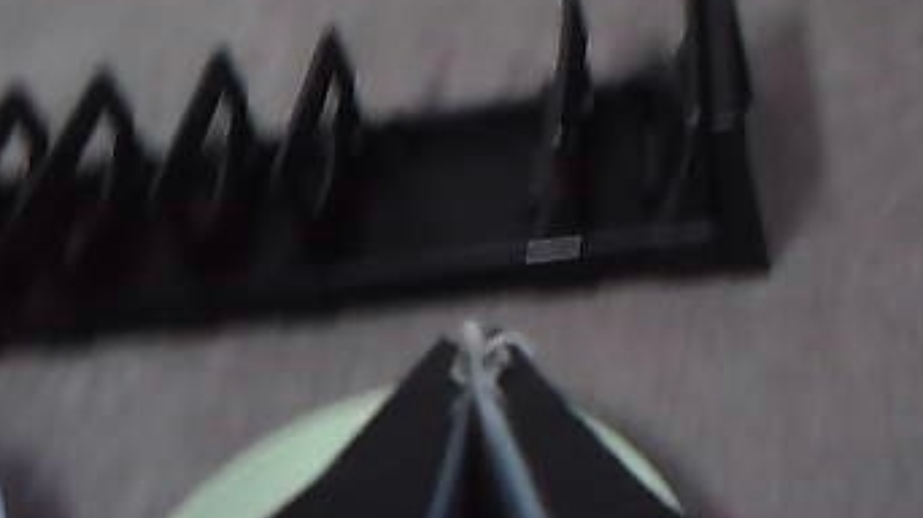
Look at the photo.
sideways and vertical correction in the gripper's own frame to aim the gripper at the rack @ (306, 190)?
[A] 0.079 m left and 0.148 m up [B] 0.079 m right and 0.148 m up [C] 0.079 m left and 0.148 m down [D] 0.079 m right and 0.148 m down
C
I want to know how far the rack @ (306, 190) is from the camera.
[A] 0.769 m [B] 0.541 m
B
